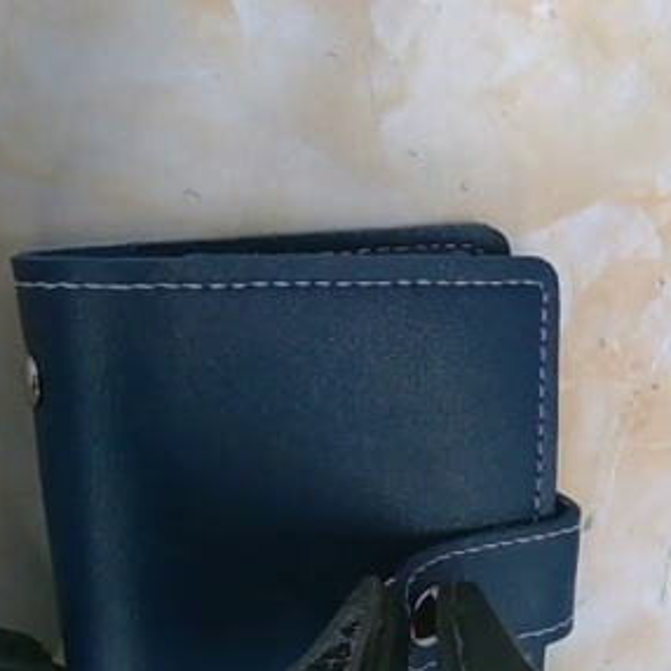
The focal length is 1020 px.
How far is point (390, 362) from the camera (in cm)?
14.4
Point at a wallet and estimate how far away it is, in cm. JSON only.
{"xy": [296, 381], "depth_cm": 13.9}
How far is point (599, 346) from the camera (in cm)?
17.7
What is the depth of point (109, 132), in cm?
13.8
